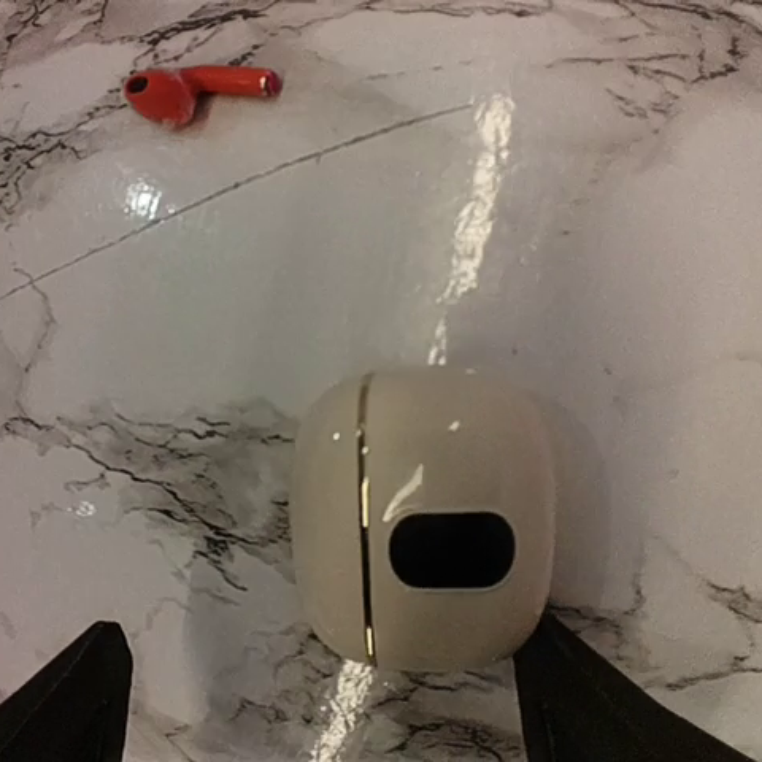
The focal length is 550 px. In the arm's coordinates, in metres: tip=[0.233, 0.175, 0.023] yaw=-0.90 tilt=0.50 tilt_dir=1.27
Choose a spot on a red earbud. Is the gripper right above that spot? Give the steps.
Red earbud: at (162, 96)
Going straight down, the gripper lands at: (347, 618)
Gap right in the picture ≈ -0.034 m
Gap up in the picture ≈ 0.110 m
Picture right, in the arm's axes = (cos(yaw), sin(yaw)) = (cos(-0.90), sin(-0.90)) = (0.622, -0.783)
Picture up, in the arm's axes = (-sin(yaw), cos(yaw)) = (0.783, 0.622)
Move = gap right × picture right + gap up × picture up = -0.034 × (0.622, -0.783) + 0.110 × (0.783, 0.622) = (0.065, 0.095) m
New position = tip + move = (0.233, 0.175) + (0.065, 0.095) = (0.298, 0.270) m
Distance to move = √(0.065² + 0.095²) = 0.115 m
Lined up (within 0.02 m)? 0.115 ≥ 0.02, so no
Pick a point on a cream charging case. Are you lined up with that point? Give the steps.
Cream charging case: at (423, 491)
Going straight down, the gripper lands at: (347, 618)
Gap right in the picture ≈ 0.019 m
Gap up in the picture ≈ 0.036 m
Picture right, in the arm's axes = (cos(yaw), sin(yaw)) = (cos(-0.90), sin(-0.90)) = (0.622, -0.783)
Picture up, in the arm's axes = (-sin(yaw), cos(yaw)) = (0.783, 0.622)
Move = gap right × picture right + gap up × picture up = 0.019 × (0.622, -0.783) + 0.036 × (0.783, 0.622) = (0.040, 0.008) m
New position = tip + move = (0.233, 0.175) + (0.040, 0.008) = (0.273, 0.183) m
Distance to move = √(0.040² + 0.008²) = 0.041 m
Lined up (within 0.02 m)? 0.041 ≥ 0.02, so no
